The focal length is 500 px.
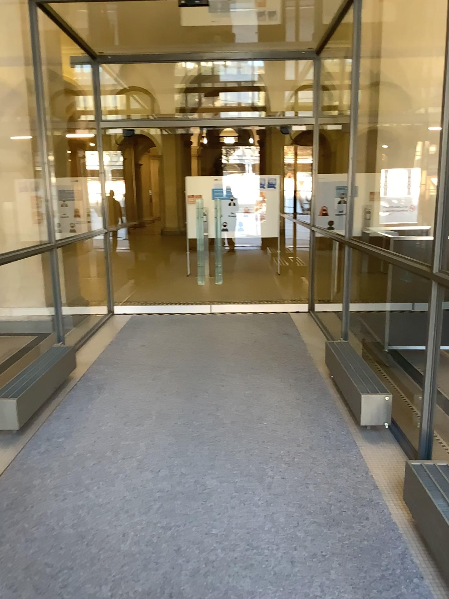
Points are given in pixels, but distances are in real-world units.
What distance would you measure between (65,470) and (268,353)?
2.49m

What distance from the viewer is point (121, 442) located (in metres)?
3.18

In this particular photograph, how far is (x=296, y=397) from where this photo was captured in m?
3.84

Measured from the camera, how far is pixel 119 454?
3.03 m

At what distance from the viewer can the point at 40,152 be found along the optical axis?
4492mm

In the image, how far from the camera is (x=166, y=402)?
3.79 meters

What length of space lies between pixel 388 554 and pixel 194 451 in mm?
1281

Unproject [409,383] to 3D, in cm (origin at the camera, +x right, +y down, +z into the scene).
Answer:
(125, 61, 333)

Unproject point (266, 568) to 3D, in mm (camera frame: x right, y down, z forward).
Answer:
(182, 1166, 2098)

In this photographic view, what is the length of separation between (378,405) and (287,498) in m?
0.96

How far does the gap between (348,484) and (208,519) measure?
2.61 feet

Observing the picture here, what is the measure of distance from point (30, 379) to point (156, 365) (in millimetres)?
1273

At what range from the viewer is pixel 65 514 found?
8.08 ft

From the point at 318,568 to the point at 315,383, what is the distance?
6.89 feet

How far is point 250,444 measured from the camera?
123 inches

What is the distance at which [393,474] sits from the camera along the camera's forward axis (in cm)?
273

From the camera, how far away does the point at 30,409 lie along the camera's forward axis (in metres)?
3.42

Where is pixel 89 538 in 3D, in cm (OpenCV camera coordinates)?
(-62, 114, 230)
